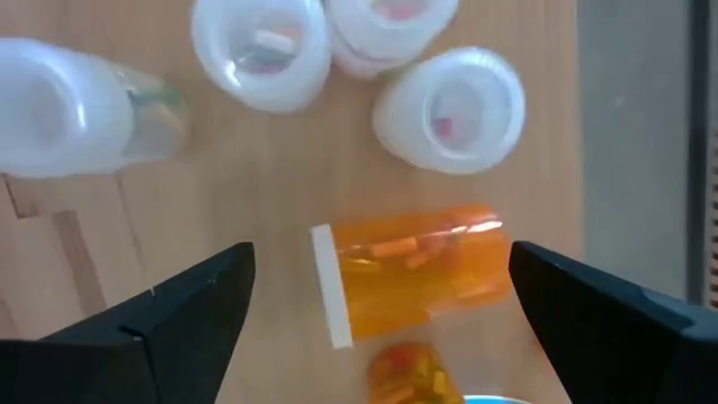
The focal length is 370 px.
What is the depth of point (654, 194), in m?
1.03
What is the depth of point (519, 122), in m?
0.10
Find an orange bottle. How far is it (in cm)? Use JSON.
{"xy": [410, 380], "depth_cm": 16.5}
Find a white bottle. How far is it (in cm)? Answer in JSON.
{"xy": [260, 38], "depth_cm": 9.3}
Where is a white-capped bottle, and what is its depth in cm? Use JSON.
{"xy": [93, 118], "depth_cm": 8.9}
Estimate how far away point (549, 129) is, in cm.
16.4
